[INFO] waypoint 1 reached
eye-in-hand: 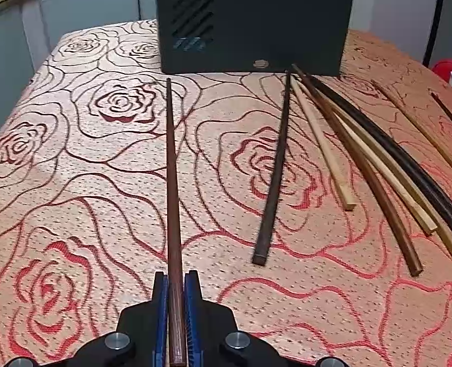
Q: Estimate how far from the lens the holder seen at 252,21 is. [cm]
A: roughly 27.7 cm
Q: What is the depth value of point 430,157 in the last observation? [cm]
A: roughly 23.2 cm
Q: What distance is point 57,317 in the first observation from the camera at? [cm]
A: roughly 10.7 cm
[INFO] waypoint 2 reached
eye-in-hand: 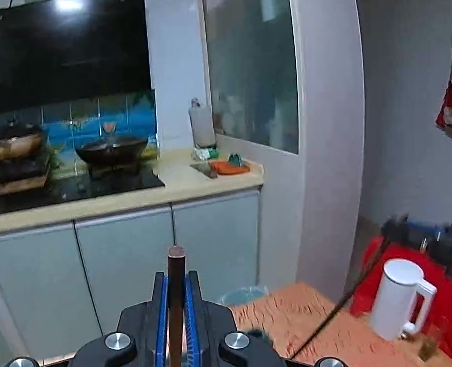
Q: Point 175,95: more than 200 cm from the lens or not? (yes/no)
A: no
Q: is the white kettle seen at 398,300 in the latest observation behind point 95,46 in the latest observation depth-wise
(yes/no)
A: no
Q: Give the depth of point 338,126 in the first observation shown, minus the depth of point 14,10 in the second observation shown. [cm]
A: -76.8 cm
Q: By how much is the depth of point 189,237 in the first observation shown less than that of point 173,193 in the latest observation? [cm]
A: 97.1 cm
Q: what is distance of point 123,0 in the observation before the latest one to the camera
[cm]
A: roughly 91.5 cm
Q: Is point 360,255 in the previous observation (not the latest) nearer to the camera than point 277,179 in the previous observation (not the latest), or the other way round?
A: point 360,255 in the previous observation (not the latest)
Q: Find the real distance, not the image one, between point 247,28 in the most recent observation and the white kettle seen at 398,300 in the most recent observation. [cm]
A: roughly 113.4 cm
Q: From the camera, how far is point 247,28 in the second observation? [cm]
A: roughly 117.6 cm
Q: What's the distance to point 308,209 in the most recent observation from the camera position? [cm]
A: roughly 105.8 cm
